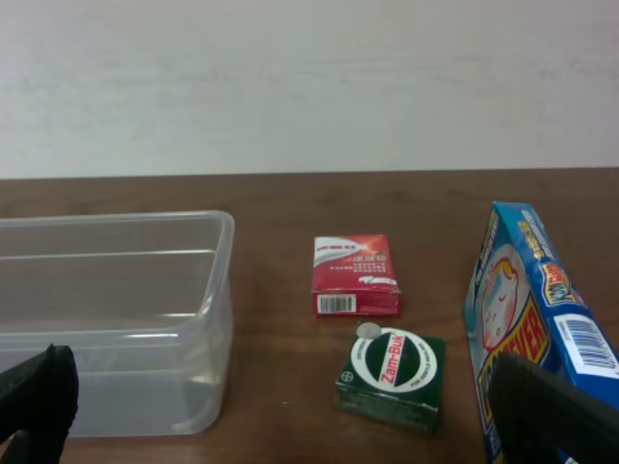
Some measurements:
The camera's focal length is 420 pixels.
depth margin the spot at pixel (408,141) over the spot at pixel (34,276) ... 0.247 metres
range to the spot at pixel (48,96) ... 0.567 metres
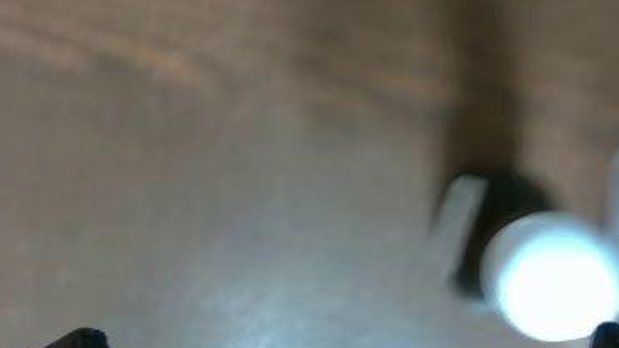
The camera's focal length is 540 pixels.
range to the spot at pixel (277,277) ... 0.254 metres
